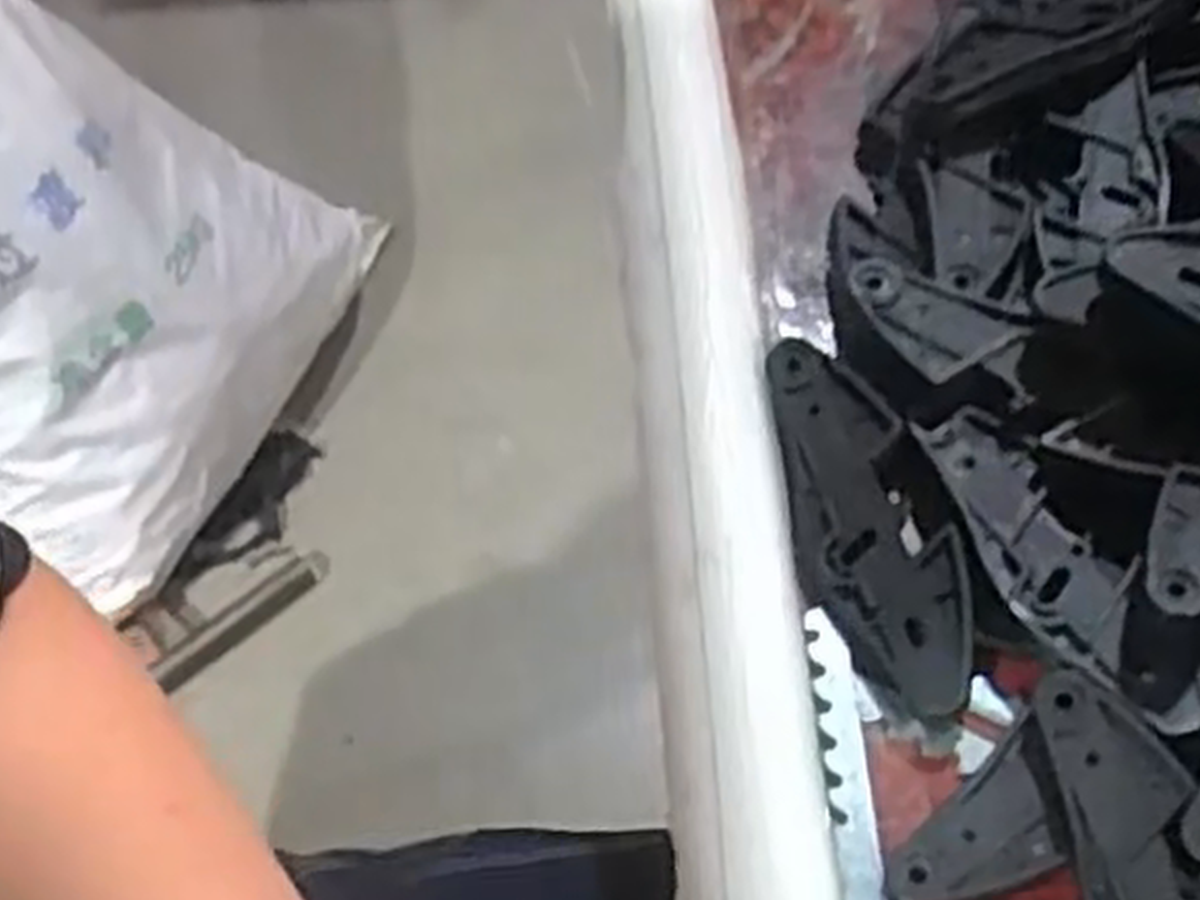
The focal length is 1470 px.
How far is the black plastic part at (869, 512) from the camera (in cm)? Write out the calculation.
Edges: (807, 343), (937, 733)
Physical size ≈ 12.2 cm
Apparent size = √((937 - 807)² + (733 - 343)²) = 411 px
Depth = focal length · physical size / apparent size = 1470 · 12.2 / 411 = 43.6 cm
